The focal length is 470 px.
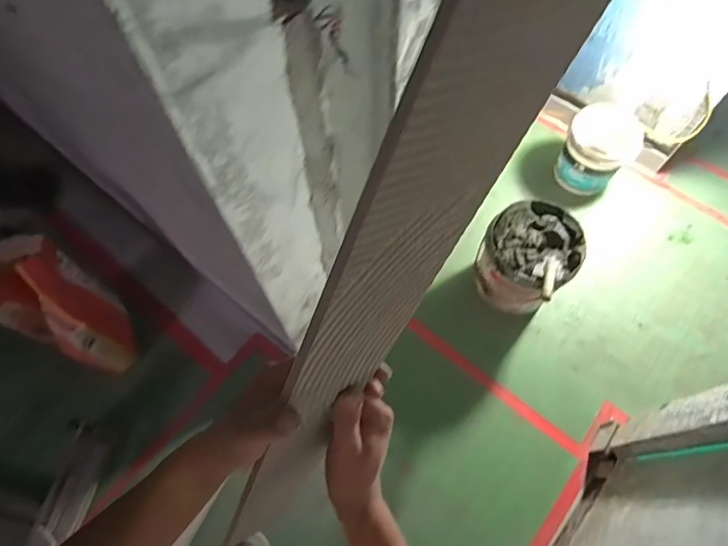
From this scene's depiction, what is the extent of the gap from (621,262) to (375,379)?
5.751 feet

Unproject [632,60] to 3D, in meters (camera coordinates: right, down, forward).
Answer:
(1.029, -0.810, 1.825)

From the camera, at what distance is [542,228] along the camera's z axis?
5.207 feet

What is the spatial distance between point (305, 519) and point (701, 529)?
1.065 meters

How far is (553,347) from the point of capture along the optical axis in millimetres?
1770

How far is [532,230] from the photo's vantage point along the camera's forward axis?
5.212ft

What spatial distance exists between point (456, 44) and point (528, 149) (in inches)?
81.17

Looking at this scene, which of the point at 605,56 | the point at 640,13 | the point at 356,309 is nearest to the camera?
the point at 356,309

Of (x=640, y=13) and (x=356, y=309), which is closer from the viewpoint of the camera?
(x=356, y=309)

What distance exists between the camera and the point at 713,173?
6.955ft

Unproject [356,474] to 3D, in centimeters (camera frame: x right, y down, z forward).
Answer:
(-0.8, 19.9, 46.4)

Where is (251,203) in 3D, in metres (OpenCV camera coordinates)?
(-0.204, -0.125, 0.859)

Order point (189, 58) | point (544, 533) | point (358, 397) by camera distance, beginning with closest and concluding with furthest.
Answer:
1. point (358, 397)
2. point (189, 58)
3. point (544, 533)

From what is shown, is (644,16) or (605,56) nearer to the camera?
(644,16)

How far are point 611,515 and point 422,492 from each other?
61.2 cm

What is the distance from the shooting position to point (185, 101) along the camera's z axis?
2.002 feet

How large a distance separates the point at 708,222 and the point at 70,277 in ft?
7.773

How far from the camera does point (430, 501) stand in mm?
1646

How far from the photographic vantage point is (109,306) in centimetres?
155.5

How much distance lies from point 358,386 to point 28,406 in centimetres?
164.1

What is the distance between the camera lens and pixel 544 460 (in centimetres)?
156.7

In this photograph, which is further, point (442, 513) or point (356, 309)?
point (442, 513)

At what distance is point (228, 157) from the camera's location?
735 mm
